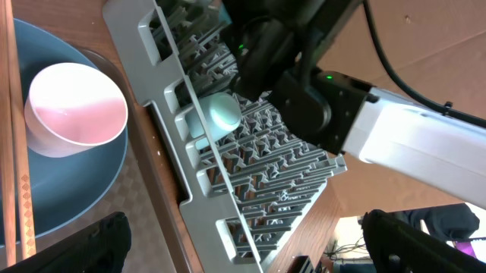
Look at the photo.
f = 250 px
the light-blue bowl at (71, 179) depth from viewpoint:
25.5 cm
the light-blue bowl L/R of the gripper:
left
